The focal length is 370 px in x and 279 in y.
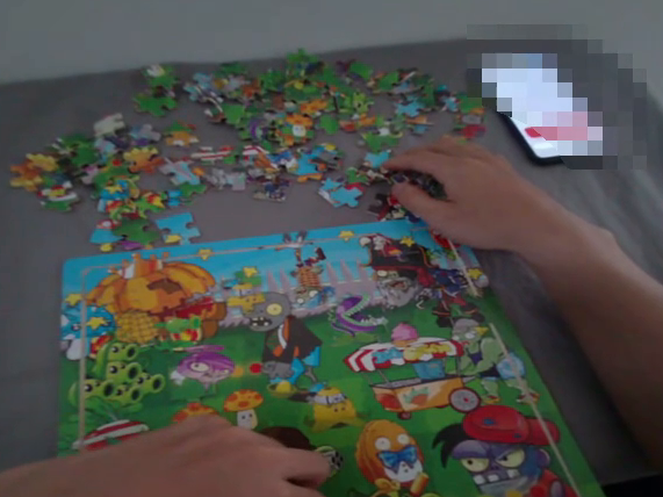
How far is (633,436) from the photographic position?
8.00 inches

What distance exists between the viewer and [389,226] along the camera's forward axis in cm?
30.4

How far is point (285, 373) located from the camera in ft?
0.726

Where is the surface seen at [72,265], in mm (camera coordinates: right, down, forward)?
(-186, 17, 261)

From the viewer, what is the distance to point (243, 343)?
0.232 m

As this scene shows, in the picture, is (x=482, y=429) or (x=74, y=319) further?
(x=74, y=319)

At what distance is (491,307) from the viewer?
0.262 m

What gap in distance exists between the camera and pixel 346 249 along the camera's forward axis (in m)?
0.287

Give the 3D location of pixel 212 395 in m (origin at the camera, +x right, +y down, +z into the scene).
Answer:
(-0.074, 0.120, 0.209)

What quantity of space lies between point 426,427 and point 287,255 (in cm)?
18.0

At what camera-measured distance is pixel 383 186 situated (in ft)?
1.089

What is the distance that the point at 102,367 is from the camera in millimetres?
215

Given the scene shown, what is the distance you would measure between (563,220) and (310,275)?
0.539ft

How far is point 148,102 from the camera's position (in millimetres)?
358

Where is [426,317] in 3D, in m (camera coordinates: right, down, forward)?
(0.066, 0.065, 0.254)

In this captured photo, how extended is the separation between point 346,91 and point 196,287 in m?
0.286

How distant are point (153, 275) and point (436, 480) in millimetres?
251

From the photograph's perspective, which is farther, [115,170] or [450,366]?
[115,170]

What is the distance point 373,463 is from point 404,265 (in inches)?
6.90

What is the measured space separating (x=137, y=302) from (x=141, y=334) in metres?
0.032

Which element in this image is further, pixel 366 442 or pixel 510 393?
pixel 510 393

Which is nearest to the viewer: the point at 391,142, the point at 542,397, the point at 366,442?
the point at 366,442

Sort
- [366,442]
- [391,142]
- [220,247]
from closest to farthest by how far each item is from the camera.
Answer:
[366,442]
[220,247]
[391,142]
